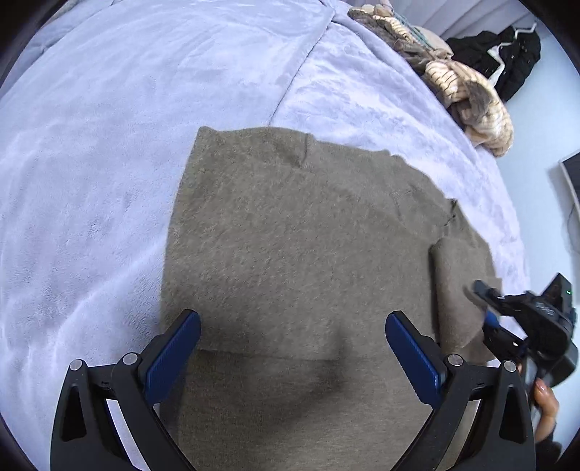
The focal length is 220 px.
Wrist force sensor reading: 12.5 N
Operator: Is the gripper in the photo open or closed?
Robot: The gripper is open.
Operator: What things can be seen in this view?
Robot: A grey-brown garment, a pale lavender sheet, bunched fabrics, a black gripper with blue pads, and part of a hand.
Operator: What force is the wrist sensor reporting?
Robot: 12.5 N
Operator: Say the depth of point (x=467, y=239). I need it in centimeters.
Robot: 26.1 cm
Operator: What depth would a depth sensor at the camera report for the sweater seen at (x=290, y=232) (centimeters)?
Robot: 17.0 cm
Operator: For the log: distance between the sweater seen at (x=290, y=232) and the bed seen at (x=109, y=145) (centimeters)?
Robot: 17.8 cm
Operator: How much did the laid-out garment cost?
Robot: Can't tell from the photo.
